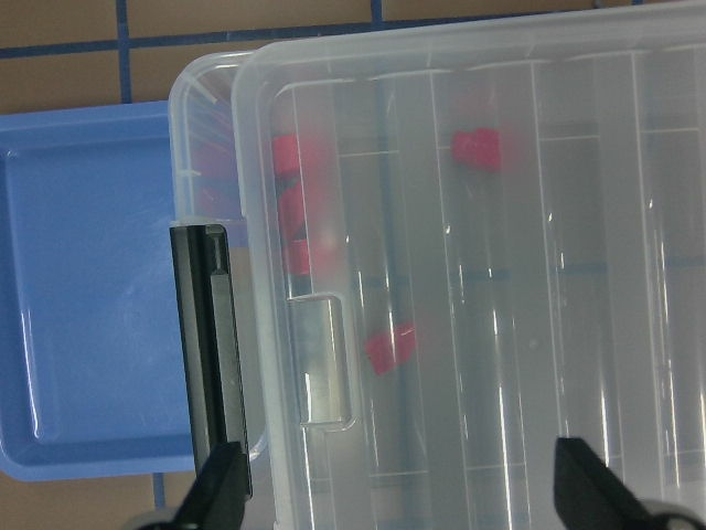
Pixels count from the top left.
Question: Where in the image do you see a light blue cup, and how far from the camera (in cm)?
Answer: no light blue cup in view

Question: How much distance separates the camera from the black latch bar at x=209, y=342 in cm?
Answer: roughly 29.8 cm

